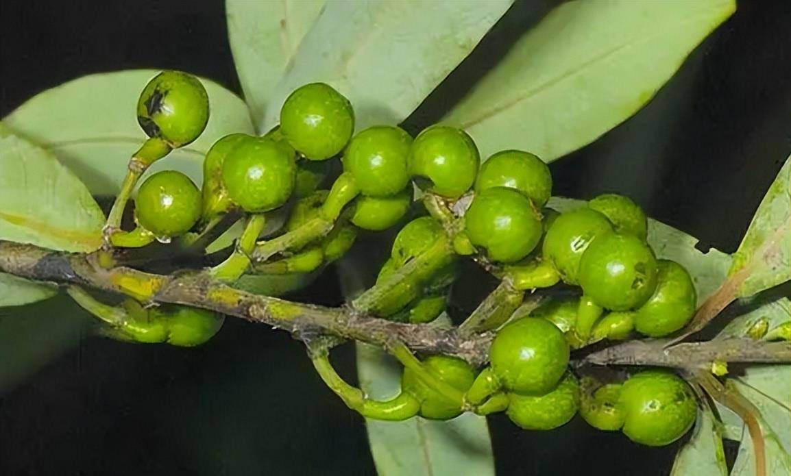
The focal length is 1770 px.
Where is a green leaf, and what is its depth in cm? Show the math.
Position in the image: (676, 251)
Edges: (552, 197), (724, 276)
Apparent size = sqrt((724 - 552)**2 + (276 - 197)**2) = 189 px
Physical size ~ 2.2 cm
Depth = focal length * physical size / apparent size = 1770 * 2.2 / 189 = 20.6 cm
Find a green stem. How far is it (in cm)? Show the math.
Position in the image: (133, 177)
Edges: (105, 235), (157, 138)
Apparent size = sqrt((157 - 105)**2 + (235 - 138)**2) = 110 px
Physical size ~ 1.1 cm
Depth = focal length * physical size / apparent size = 1770 * 1.1 / 110 = 17.7 cm
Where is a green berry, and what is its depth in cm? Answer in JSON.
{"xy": [215, 175], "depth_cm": 18.2}
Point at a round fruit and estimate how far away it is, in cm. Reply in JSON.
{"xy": [502, 224], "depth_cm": 17.1}
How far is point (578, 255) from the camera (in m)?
0.172
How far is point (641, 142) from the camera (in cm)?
23.1
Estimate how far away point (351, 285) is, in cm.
21.9
